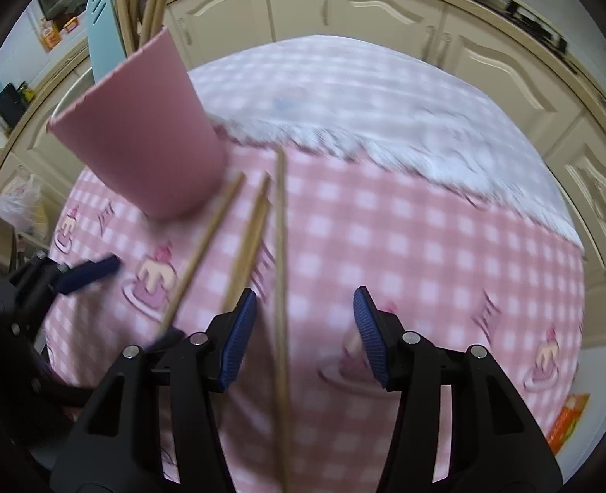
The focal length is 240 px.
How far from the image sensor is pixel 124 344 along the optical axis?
0.124 metres

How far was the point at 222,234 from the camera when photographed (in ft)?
0.472

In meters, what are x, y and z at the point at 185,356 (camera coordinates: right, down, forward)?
(-0.039, 0.038, 0.068)

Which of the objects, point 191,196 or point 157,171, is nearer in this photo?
point 157,171

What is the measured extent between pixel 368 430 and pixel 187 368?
105 millimetres

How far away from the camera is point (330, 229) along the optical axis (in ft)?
0.458

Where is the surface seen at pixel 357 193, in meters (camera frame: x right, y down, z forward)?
(0.035, -0.033, 0.146)

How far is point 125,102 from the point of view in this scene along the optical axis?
65mm

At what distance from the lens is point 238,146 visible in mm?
165

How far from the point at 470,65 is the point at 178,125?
66.1 cm

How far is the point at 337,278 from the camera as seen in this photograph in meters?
0.131

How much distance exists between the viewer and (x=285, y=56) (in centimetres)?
20.5

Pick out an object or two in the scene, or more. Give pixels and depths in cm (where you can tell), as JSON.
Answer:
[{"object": "white fringed cloth", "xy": [380, 122], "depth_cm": 16.0}, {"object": "chopsticks", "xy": [280, 265], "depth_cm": 13.4}, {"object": "orange packet", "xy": [566, 420]}]

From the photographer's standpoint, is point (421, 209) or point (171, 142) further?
point (421, 209)

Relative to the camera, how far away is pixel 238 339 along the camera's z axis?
90 millimetres

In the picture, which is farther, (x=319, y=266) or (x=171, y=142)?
(x=319, y=266)

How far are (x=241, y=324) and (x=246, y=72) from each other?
9.48 inches

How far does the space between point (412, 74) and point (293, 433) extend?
317 millimetres
